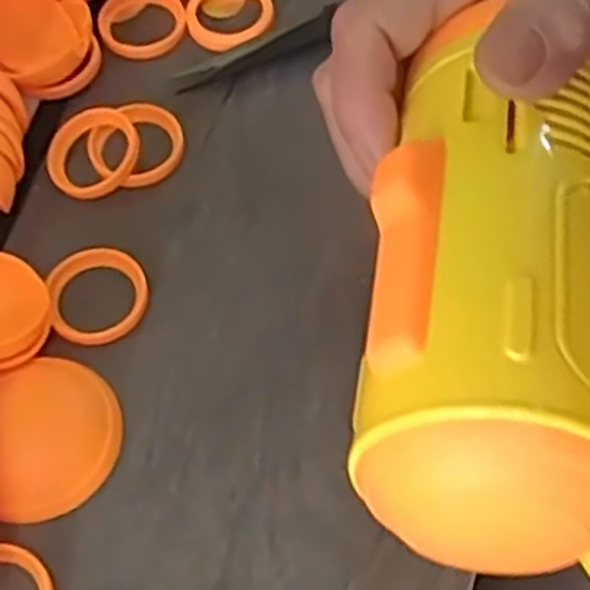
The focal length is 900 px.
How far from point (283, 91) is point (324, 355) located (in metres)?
0.110

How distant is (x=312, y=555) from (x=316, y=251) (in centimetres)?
10.6

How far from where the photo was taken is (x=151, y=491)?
270mm

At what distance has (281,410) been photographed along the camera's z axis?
0.936ft

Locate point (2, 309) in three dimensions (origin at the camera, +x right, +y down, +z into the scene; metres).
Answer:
(-0.095, 0.005, 0.290)

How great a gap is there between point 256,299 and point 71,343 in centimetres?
6.4

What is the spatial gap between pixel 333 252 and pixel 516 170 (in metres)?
0.118

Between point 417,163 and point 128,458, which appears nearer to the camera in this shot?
point 417,163

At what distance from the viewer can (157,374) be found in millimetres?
291

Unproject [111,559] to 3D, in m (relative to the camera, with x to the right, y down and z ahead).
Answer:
(-0.054, 0.078, 0.260)

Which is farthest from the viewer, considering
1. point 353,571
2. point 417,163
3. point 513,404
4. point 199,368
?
point 199,368

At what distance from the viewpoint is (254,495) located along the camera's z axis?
0.268m

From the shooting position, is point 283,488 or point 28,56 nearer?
point 283,488

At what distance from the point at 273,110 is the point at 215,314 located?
0.087m

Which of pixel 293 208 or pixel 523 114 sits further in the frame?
pixel 293 208

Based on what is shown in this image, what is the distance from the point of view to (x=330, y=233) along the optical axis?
0.313 m

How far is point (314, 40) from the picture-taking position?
0.348 m

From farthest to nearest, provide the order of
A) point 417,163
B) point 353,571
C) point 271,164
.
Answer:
point 271,164
point 353,571
point 417,163

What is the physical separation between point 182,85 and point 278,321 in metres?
0.107

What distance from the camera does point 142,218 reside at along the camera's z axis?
323mm

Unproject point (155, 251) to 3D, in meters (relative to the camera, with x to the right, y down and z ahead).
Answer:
(-0.049, -0.015, 0.315)

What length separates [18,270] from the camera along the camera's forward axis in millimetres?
296

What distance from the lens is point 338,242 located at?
0.311m
